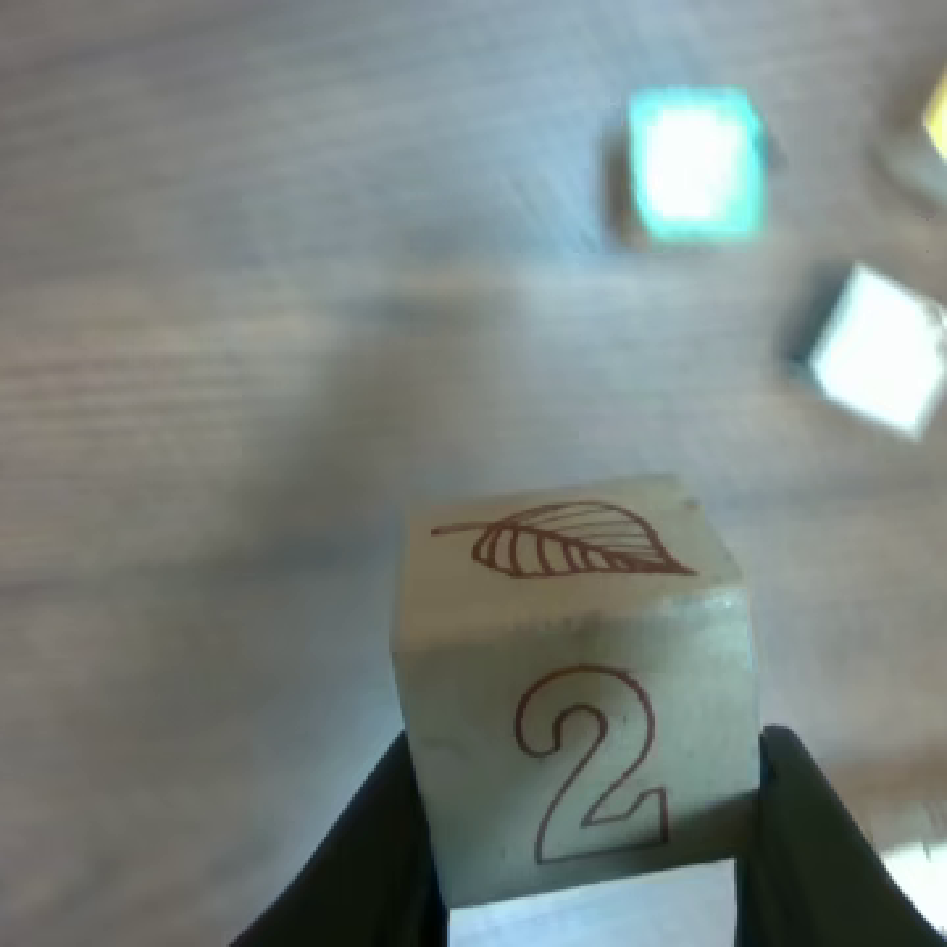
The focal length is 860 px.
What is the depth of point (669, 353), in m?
0.244
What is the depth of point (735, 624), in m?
0.074
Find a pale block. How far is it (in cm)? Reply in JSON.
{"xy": [574, 640], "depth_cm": 7.3}
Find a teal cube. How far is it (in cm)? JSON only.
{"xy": [698, 132], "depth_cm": 20.3}
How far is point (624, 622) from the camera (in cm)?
7.3
